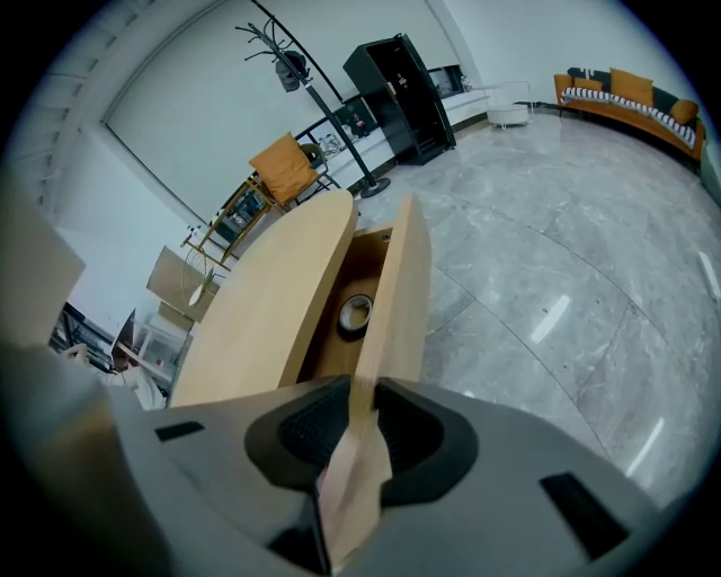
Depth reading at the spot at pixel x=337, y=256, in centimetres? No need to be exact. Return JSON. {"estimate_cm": 17}
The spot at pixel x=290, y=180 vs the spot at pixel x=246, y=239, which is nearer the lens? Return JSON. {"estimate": "spot at pixel x=290, y=180"}
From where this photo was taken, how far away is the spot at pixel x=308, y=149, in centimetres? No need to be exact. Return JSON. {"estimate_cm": 102}
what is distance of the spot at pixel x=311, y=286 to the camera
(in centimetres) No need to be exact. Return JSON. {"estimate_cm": 15}
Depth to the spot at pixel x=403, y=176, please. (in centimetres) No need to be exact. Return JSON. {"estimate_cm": 125}
